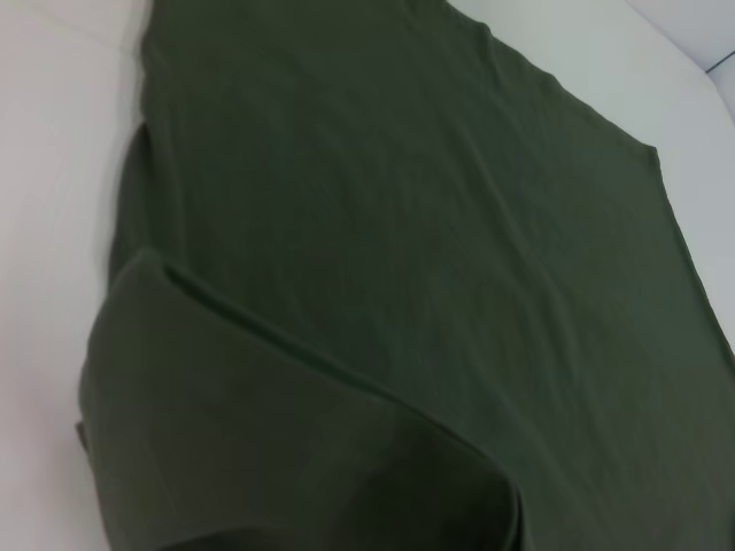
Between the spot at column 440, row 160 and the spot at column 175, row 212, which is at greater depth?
It's the spot at column 440, row 160.
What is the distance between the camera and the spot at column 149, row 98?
The spot at column 149, row 98 sits about 30.7cm away.
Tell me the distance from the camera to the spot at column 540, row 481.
Roughly 34.6cm.
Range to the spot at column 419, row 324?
Somewhere near 34.6cm.
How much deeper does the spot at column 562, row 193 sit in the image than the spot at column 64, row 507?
Looks like 33.1cm.
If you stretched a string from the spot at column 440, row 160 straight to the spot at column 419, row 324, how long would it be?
Looks like 13.9cm.
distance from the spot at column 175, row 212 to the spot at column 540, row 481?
21.6cm
